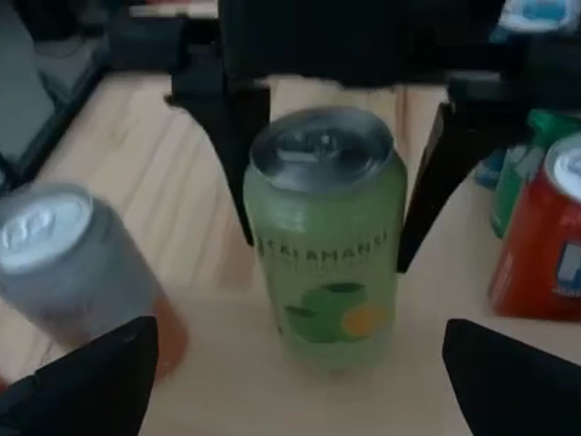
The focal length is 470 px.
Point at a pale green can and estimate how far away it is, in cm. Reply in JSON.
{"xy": [325, 245], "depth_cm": 17.0}
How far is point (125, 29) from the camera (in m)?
0.17
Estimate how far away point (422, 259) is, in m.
0.35
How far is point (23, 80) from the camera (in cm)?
248.1
